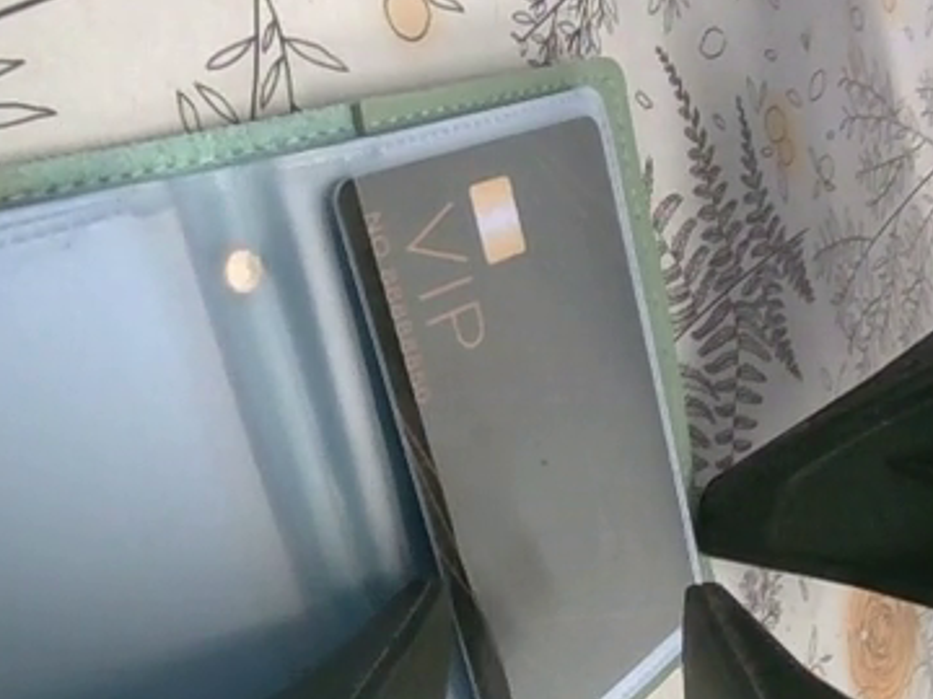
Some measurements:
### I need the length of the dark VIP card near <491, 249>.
8.4cm

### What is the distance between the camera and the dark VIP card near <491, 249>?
15.1cm

